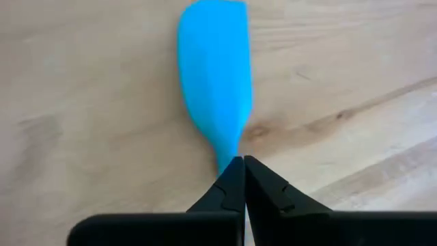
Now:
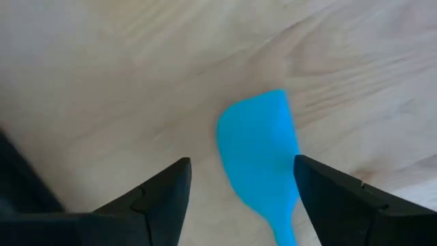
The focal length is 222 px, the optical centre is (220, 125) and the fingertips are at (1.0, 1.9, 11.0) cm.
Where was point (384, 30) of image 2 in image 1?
out of view
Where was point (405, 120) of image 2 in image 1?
[300, 83]
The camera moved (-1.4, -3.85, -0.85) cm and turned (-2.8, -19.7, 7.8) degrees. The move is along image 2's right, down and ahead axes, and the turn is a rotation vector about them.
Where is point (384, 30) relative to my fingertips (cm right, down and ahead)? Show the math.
Match in image 1: out of view, so can't triangulate
Depth ~ 10.6 cm
Right of the camera ~ 8.0 cm
Down from the camera ~ -4.6 cm
Offset = (right, down, depth) - fingertips = (8.0, -4.6, 10.6) - (1.0, 1.9, 11.0) = (7.0, -6.5, -0.4) cm
Would the fingertips close on that exact spot? no
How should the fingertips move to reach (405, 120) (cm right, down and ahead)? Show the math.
Match in image 1: (300, 83)
Lens distortion: small
With the camera's turn undone = (300, 83) rotated by (2.8, 19.7, -7.8) degrees = (395, 42)
Disparity in y = 42 - 120 = -78 px
Pixels from centre = 42 - 125 = -83 px
Depth = (focal length * move down - pixels from centre * move ahead) / disparity = (222 * (-3.85) - (-83) * (-0.85)) / (-78) = (-854.7 - 70.55) / (-78) = -925.25 / (-78) = 11.9 cm
Right of the camera ~ 10.1 cm
Down from the camera ~ -0.3 cm
Offset = (right, down, depth) - fingertips = (10.1, -0.3, 11.9) - (1.0, 1.9, 11.0) = (9.1, -2.2, 0.9) cm
Would the fingertips close on that exact spot? no
